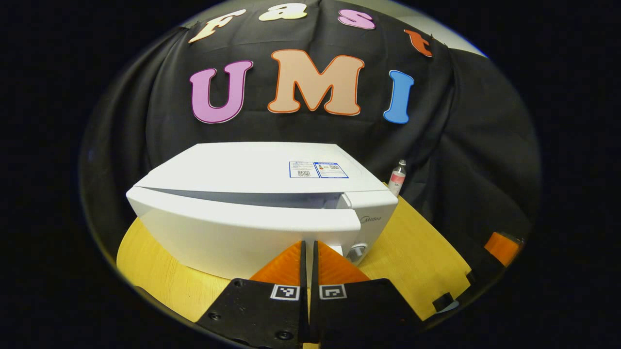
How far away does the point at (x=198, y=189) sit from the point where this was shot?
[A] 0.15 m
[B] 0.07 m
A
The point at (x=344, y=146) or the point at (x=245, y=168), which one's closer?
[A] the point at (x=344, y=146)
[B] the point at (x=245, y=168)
B
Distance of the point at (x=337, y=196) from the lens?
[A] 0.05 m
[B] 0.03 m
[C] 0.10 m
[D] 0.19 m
D
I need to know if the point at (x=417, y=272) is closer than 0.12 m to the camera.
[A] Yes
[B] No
B
